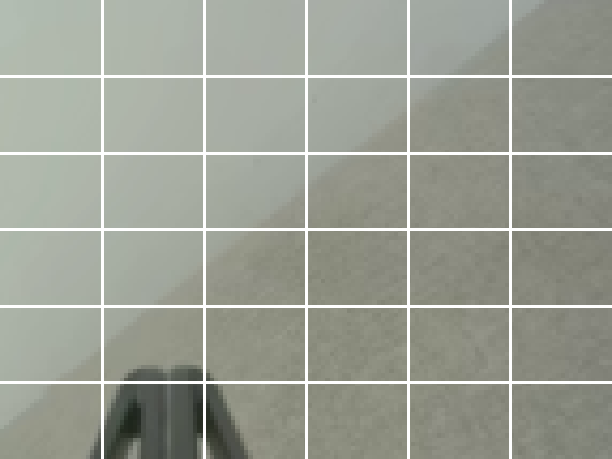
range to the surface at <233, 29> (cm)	61.4
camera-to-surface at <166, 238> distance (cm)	67.7
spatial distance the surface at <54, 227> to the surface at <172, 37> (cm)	19.4
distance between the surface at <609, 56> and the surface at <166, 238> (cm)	41.4
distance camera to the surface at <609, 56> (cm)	35.3
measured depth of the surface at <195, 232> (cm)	67.9
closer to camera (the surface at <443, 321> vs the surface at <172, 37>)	surface at <443, 321>
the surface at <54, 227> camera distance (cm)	66.1
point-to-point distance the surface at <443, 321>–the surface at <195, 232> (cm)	42.5
